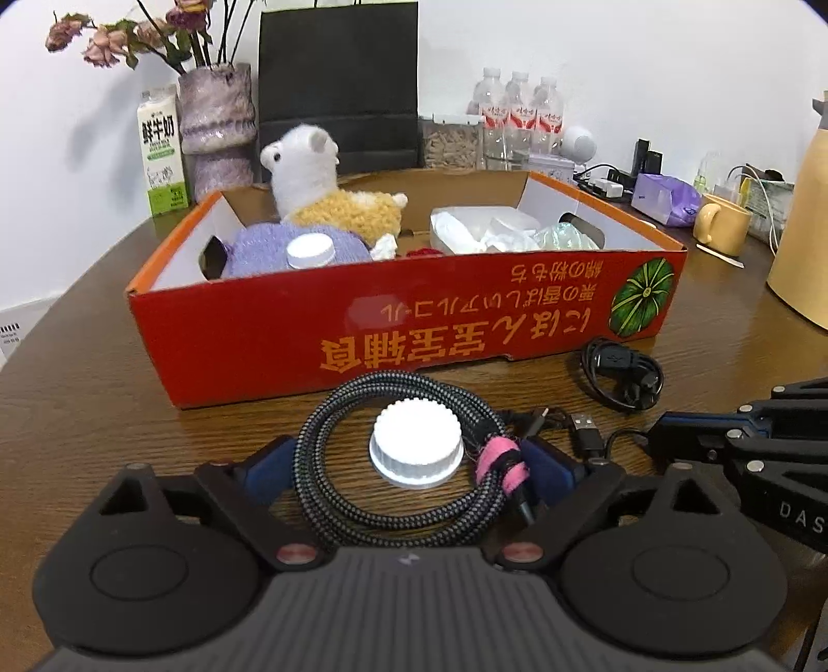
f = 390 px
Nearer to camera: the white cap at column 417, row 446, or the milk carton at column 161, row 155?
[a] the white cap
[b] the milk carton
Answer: a
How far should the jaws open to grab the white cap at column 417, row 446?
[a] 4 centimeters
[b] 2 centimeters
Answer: a
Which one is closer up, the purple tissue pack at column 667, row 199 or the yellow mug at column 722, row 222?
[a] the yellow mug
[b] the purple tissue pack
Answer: a
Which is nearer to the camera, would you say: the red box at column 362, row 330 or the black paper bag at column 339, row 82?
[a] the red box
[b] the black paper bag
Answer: a
